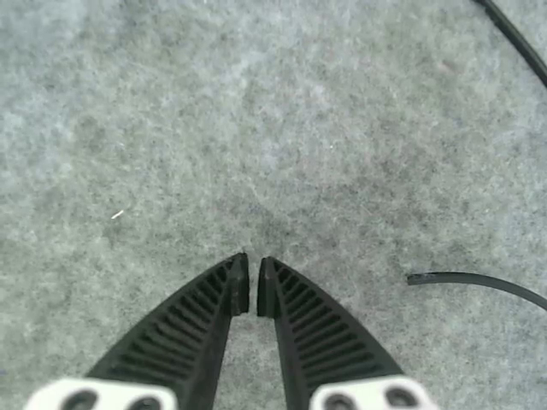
Would you say pixel 235,127 lies more than 20 cm from where the camera is?
A. Yes B. No
=> B
distance pixel 15,267 and pixel 235,127
A. 9 cm B. 14 cm
=> A
How much distance lies between pixel 288,114 and pixel 319,247, point to point?
A. 5 cm B. 9 cm
=> A
Could you estimate how far pixel 15,267 is from the camera?
A. 13 cm B. 3 cm C. 6 cm D. 26 cm
=> A
Which is closer to where the photo was taken from, pixel 160,102 or pixel 484,389?
A. pixel 160,102 B. pixel 484,389
=> A
Length of the straight line joining pixel 484,389 and pixel 308,112?
A. 14 cm B. 26 cm C. 7 cm D. 49 cm
=> A
From where this photo was taken, how far away is pixel 308,112?
A. 3 cm B. 7 cm C. 14 cm D. 2 cm
=> C
Could you estimate how far pixel 288,114 is from the camera?
A. 33 cm B. 51 cm C. 14 cm D. 22 cm
=> C
